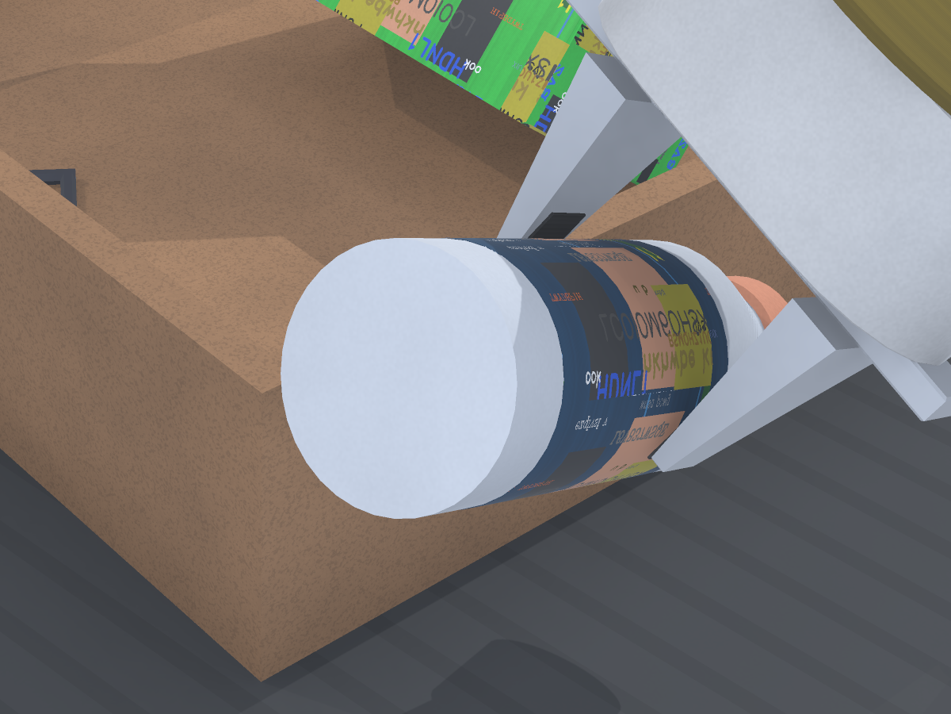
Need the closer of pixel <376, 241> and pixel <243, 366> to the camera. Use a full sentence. Depth-wise, of pixel <376, 241> and pixel <243, 366>, the nearer is pixel <376, 241>.
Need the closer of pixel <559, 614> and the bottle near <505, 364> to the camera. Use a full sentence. Depth-wise, of pixel <559, 614> and the bottle near <505, 364>, the nearer is the bottle near <505, 364>.
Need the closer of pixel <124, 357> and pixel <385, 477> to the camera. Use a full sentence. Depth-wise, of pixel <124, 357> and pixel <385, 477>, the nearer is pixel <385, 477>.
